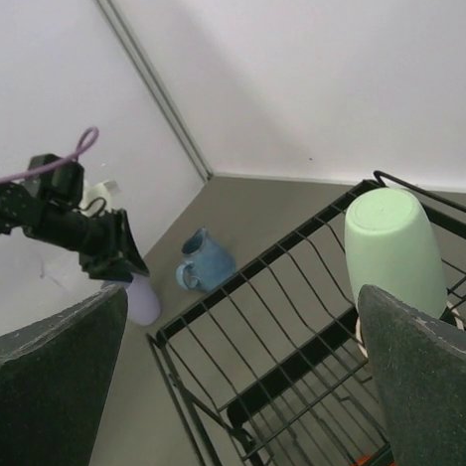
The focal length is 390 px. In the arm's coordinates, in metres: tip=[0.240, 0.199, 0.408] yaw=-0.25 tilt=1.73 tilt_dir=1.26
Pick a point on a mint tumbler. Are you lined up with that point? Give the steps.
Mint tumbler: at (395, 246)
Going straight down, the gripper lands: below the picture
Offset right in the picture ≈ 0.073 m
Offset up in the picture ≈ 0.100 m
Picture right, in the arm's axes = (cos(yaw), sin(yaw)) = (cos(-0.25), sin(-0.25)) = (0.969, -0.247)
Picture up, in the arm's axes = (-sin(yaw), cos(yaw)) = (0.247, 0.969)
Move = offset right · picture right + offset up · picture up = 0.073 · (0.969, -0.247) + 0.100 · (0.247, 0.969) = (0.095, 0.079) m
New position = tip + move = (0.240, 0.199) + (0.095, 0.079) = (0.335, 0.278) m
Distance to move = √(0.095² + 0.079²) = 0.124 m
Lined up (within 0.02 m)? 0.124 ≥ 0.02, so no
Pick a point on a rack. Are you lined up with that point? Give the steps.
Rack: at (296, 370)
Going straight down, the gripper lands: below the picture
Offset right in the picture ≈ -0.066 m
Offset up in the picture ≈ 0.178 m
Picture right, in the arm's axes = (cos(yaw), sin(yaw)) = (cos(-0.25), sin(-0.25)) = (0.969, -0.247)
Picture up, in the arm's axes = (-sin(yaw), cos(yaw)) = (0.247, 0.969)
Move = offset right · picture right + offset up · picture up = -0.066 · (0.969, -0.247) + 0.178 · (0.247, 0.969) = (-0.020, 0.189) m
New position = tip + move = (0.240, 0.199) + (-0.020, 0.189) = (0.220, 0.388) m
Distance to move = √((-0.020)² + 0.189²) = 0.190 m
Lined up (within 0.02 m)? 0.190 ≥ 0.02, so no
